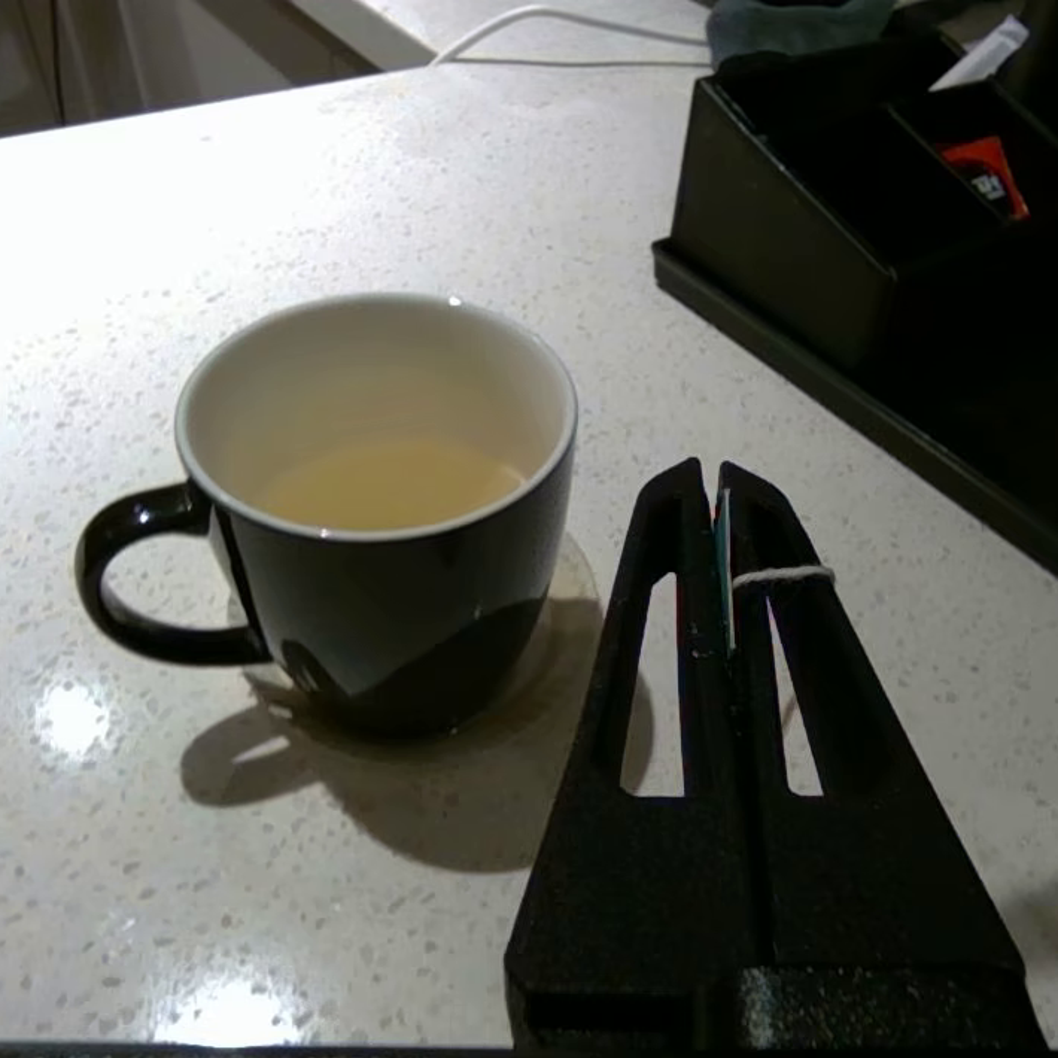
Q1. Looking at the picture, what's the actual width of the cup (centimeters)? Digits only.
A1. 9.1

